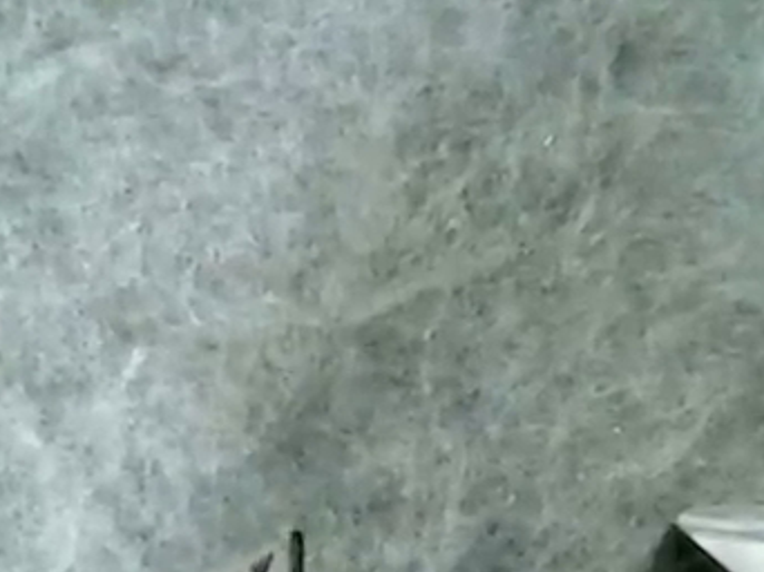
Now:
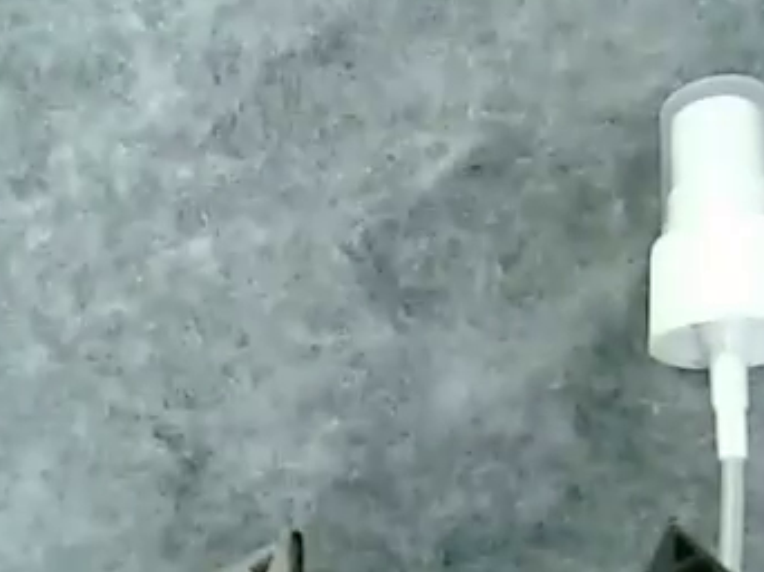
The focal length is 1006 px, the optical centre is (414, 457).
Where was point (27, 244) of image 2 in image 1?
out of view
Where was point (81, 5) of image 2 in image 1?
out of view
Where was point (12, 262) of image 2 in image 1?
out of view
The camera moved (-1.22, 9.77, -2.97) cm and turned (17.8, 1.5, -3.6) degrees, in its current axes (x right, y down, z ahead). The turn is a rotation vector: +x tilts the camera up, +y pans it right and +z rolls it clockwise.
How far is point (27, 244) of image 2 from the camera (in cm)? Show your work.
Match in image 1: out of view, so can't triangulate
Depth ≈ 14.5 cm
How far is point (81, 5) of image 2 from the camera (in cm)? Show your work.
Match in image 1: out of view, so can't triangulate
Depth ≈ 15.3 cm
